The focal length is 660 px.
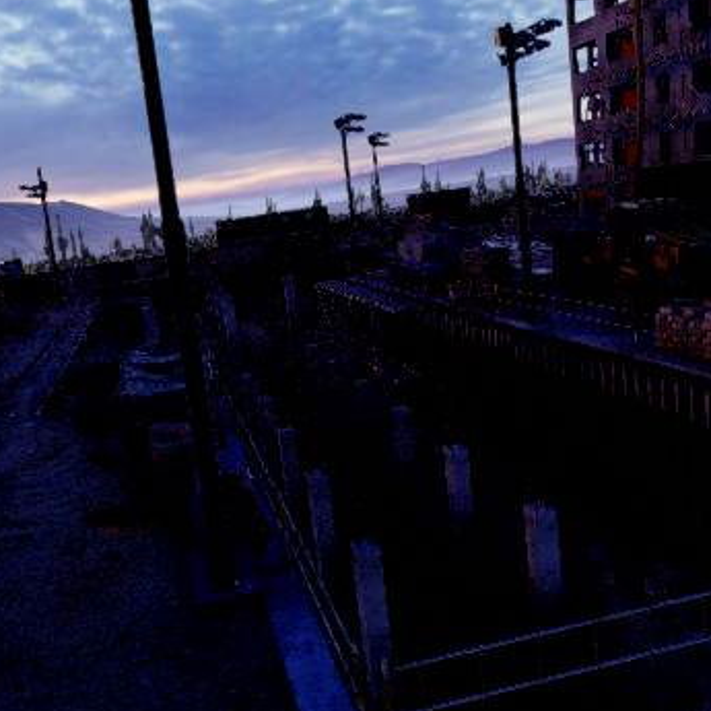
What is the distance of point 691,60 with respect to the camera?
46.7 metres

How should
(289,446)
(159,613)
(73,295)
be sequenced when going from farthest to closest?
(73,295), (289,446), (159,613)

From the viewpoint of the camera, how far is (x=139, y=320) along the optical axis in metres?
66.8

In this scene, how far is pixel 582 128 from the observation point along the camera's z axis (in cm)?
5807

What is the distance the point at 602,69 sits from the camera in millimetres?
54323

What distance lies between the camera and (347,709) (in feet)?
26.4

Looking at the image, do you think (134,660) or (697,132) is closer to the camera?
(134,660)

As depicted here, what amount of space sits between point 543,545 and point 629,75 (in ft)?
146

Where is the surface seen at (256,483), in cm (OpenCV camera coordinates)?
(-228, 273, 1453)

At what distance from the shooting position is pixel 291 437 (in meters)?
27.2

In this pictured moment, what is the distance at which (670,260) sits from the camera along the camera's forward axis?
22573 mm

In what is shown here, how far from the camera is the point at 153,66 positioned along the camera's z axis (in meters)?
8.83

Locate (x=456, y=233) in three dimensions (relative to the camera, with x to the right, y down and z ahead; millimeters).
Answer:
(6066, -7978, 43249)

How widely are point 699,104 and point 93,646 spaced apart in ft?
166

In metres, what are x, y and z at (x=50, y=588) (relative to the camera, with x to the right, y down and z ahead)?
(-5.22, 3.92, 10.87)

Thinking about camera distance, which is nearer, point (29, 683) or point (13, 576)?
point (29, 683)

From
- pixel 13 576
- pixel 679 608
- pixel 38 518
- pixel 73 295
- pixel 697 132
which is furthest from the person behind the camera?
pixel 73 295

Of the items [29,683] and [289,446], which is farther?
[289,446]

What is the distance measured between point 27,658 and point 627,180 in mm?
52351

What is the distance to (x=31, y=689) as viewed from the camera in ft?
27.9

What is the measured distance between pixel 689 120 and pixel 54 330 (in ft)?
147

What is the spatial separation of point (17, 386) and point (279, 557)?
19.3m

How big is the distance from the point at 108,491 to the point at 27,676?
5.92 meters
